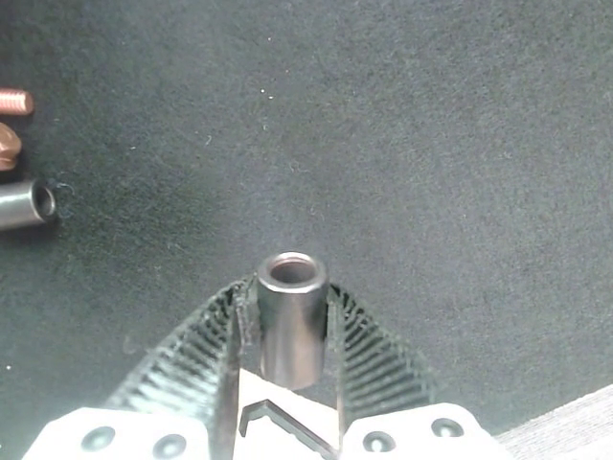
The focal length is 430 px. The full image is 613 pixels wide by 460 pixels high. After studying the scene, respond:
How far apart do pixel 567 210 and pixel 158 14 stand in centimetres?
19.4

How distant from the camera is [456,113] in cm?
18.6

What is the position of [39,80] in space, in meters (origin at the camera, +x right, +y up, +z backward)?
(-0.106, 0.058, -0.176)

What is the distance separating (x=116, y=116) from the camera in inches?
7.08

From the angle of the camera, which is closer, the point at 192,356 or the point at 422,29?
the point at 192,356

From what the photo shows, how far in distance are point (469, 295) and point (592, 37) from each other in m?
0.12

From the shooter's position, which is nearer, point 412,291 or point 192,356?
point 192,356

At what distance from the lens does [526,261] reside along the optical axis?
203 millimetres

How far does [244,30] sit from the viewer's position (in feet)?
0.57

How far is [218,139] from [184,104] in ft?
0.06

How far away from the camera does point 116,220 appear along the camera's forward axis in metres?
0.19

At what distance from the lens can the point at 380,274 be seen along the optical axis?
0.20m

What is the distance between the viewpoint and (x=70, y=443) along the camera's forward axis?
71 millimetres

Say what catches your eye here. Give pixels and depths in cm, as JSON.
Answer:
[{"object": "dark sleeve", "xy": [292, 320], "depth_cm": 11.8}]

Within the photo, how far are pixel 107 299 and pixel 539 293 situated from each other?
200 millimetres

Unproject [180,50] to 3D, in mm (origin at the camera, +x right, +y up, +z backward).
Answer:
(-49, 69, -175)

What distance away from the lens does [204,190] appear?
18.7cm

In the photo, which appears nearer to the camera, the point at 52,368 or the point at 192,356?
the point at 192,356
